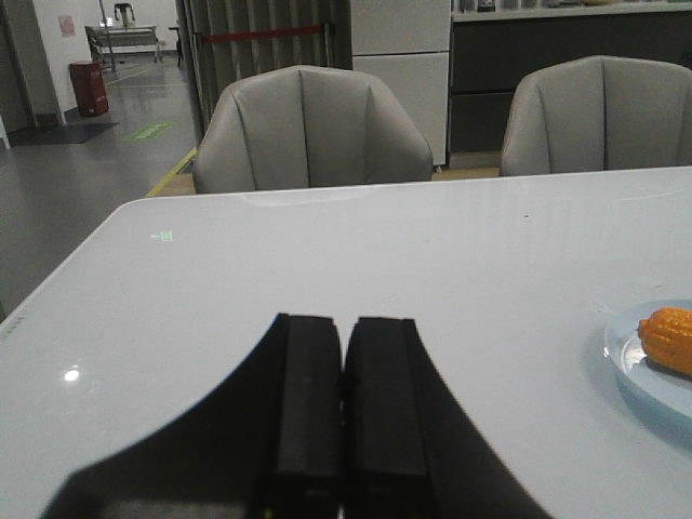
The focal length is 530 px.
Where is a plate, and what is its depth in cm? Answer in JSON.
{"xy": [664, 389], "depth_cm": 41.1}
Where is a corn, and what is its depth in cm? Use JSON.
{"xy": [666, 330], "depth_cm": 41.9}
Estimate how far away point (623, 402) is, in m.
0.403
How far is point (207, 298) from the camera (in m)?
0.587
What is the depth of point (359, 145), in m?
1.156
